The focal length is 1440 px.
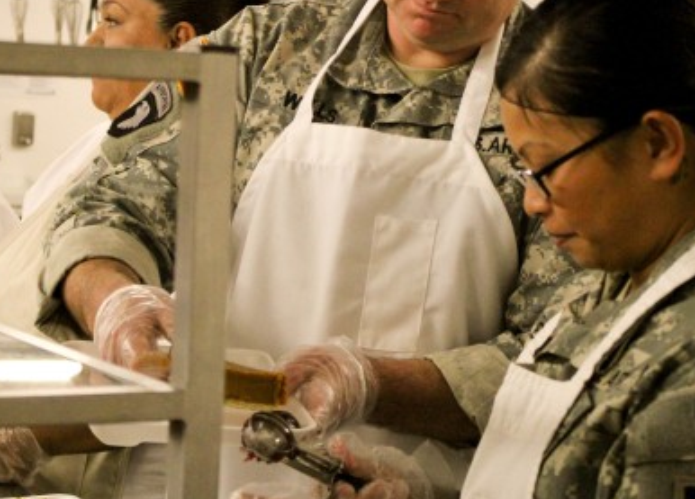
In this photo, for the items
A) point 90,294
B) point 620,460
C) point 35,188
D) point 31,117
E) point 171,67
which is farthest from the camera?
point 31,117

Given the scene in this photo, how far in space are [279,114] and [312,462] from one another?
0.58 m

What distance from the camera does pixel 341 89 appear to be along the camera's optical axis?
203 centimetres

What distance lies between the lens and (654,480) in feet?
4.24

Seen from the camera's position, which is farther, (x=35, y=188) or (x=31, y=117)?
(x=31, y=117)

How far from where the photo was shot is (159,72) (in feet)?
3.16

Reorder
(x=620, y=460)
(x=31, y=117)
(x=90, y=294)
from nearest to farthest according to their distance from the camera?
(x=620, y=460)
(x=90, y=294)
(x=31, y=117)

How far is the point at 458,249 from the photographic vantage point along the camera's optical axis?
1.94 metres

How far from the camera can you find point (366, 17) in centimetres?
203

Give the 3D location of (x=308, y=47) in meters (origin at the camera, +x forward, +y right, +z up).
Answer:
(2.06, -0.06, 0.29)

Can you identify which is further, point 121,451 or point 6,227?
point 6,227

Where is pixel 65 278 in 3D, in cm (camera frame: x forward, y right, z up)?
(192, -38, -4)

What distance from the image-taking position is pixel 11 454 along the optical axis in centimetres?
206

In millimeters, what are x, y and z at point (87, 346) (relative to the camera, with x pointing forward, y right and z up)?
(1610, -292, -110)

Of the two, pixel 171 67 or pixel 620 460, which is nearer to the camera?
pixel 171 67

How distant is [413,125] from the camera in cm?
200

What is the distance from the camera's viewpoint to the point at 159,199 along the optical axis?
6.55 feet

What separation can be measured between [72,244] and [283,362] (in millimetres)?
368

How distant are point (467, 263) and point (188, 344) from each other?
1006 mm

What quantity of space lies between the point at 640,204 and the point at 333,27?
741 millimetres

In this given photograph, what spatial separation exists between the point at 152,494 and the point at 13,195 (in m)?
7.23

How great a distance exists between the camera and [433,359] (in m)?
1.85

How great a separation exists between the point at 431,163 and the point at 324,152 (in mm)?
146
